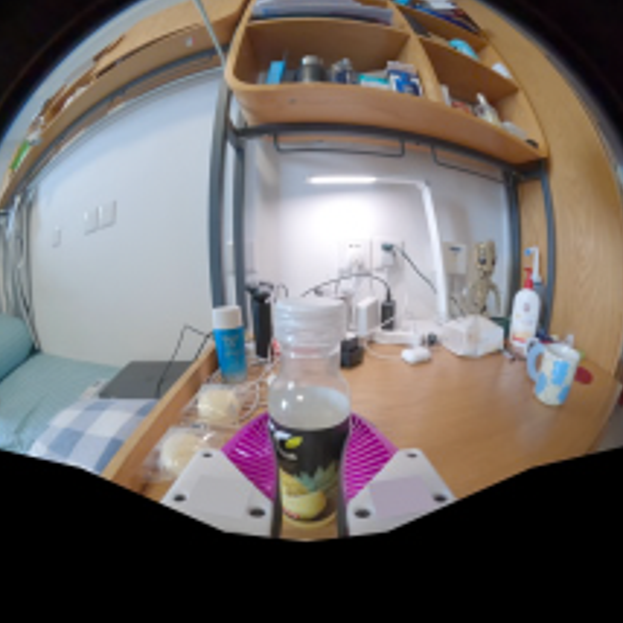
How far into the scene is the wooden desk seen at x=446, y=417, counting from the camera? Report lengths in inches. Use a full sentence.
From where the picture was taken, the wooden desk seen at x=446, y=417 is about 11.4 inches away.
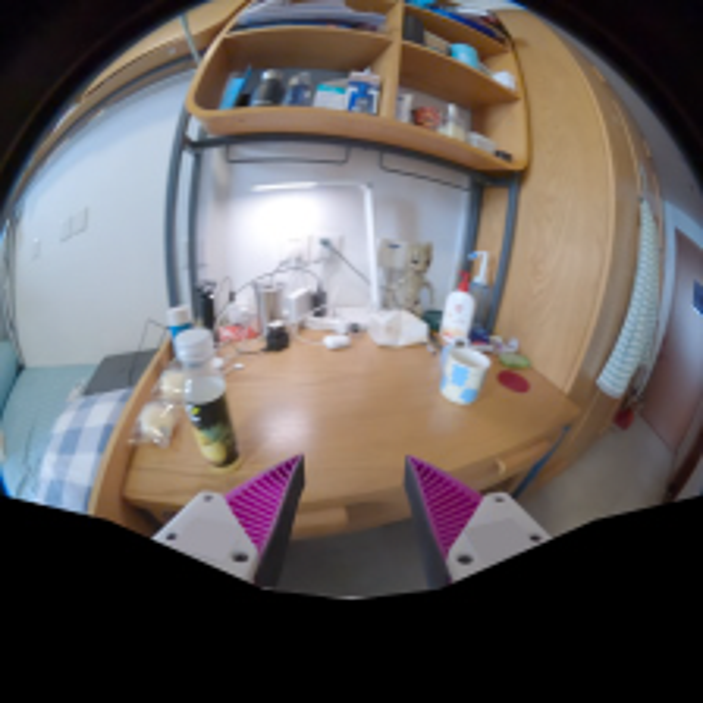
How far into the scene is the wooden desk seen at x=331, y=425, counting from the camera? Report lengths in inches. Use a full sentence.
From where the picture was taken, the wooden desk seen at x=331, y=425 is about 16.3 inches away.
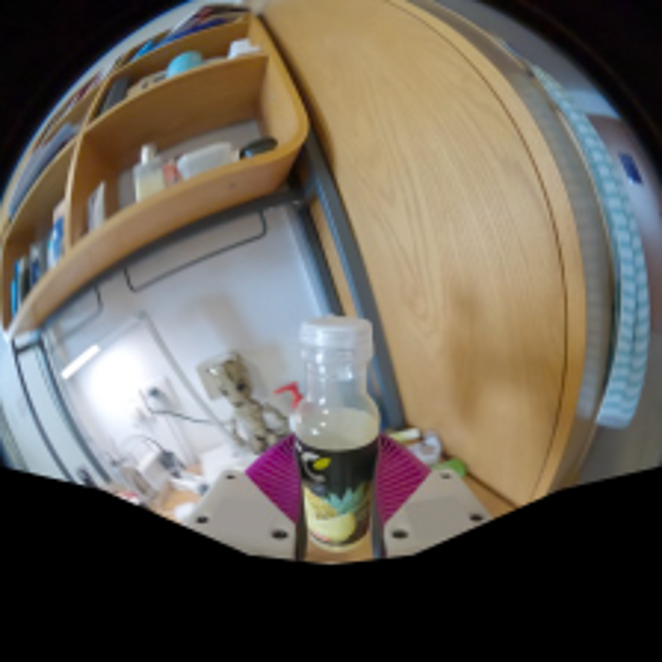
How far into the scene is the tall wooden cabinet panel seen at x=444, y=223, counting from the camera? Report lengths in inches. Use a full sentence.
From where the picture was taken, the tall wooden cabinet panel seen at x=444, y=223 is about 8.6 inches away.
